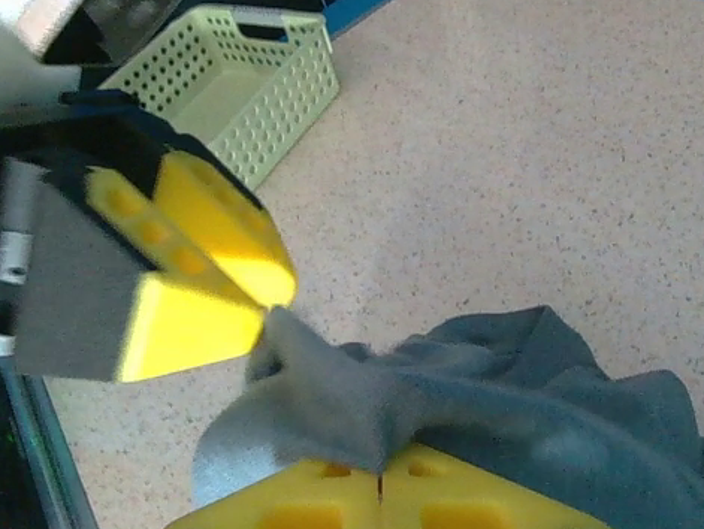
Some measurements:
Depth order question: does the point at (x=138, y=260) come after the point at (x=227, y=50) going away from the camera?
no
Seen from the camera, which is farther off, the basket at (x=244, y=84) or the point at (x=589, y=73)?
the basket at (x=244, y=84)
distance camera the point at (x=57, y=404)
48.6 cm
How far away does the point at (x=366, y=486) sit from the point where this was shot?
7.5 cm
